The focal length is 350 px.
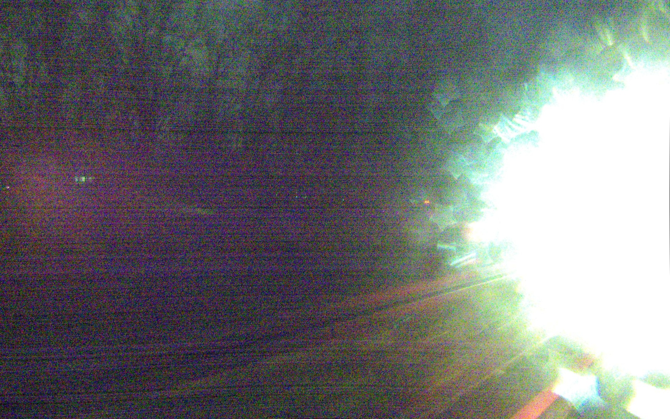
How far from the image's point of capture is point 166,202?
413 cm

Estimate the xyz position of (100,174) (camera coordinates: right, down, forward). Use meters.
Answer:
(-2.47, -0.32, 3.73)

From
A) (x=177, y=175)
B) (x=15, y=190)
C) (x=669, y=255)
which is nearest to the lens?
(x=15, y=190)

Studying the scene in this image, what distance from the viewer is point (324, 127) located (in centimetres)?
535

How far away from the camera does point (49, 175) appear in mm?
3365

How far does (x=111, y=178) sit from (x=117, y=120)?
72 cm

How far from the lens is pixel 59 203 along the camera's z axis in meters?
3.36

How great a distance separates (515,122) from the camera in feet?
87.9

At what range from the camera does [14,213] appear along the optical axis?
2959 mm

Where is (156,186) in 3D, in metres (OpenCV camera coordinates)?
(-2.01, -0.20, 3.99)

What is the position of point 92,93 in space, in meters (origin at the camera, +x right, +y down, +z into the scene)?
(-2.45, -1.11, 3.57)

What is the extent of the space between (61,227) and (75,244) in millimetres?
739

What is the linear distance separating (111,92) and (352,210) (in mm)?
4061

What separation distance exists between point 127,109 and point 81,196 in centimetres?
108

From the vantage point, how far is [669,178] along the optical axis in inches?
1552

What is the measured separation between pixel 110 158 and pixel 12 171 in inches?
32.1

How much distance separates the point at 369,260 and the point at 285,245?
14.6 feet

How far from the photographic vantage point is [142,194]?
4.14 m

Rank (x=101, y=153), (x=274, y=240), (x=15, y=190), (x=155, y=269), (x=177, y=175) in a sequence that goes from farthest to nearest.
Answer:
(x=155, y=269) > (x=274, y=240) > (x=177, y=175) > (x=101, y=153) > (x=15, y=190)

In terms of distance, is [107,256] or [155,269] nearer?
[107,256]

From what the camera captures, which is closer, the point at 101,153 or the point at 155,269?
the point at 101,153

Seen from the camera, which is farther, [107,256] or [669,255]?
[669,255]

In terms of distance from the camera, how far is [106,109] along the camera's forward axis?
12.4 feet
